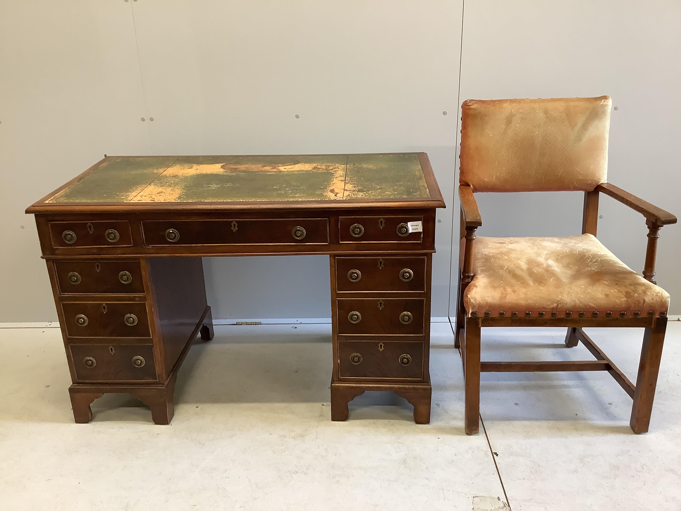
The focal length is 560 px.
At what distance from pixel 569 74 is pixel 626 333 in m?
1.19

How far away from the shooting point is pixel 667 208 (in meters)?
2.46

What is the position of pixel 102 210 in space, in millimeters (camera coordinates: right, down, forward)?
(-733, -140, 1723)

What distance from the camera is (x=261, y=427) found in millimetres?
2012

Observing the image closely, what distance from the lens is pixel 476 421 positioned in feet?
6.31

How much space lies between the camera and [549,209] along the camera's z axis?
247 centimetres

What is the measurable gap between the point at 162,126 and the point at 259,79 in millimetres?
468

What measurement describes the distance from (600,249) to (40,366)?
232 cm

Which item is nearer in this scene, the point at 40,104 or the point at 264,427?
the point at 264,427

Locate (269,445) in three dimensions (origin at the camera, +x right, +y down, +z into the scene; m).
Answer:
(-0.24, 0.65, 1.92)

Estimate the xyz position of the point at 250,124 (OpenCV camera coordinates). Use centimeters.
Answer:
(-38, -56, 237)

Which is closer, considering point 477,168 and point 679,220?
point 477,168

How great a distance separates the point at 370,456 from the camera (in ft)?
6.10

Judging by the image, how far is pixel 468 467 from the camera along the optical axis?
1799 millimetres

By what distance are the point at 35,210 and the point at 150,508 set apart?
38.1 inches

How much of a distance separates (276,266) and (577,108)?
142 cm

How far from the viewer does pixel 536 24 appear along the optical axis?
220cm

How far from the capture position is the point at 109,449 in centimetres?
193

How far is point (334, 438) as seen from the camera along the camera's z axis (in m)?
1.94

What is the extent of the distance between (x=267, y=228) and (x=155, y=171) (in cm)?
59
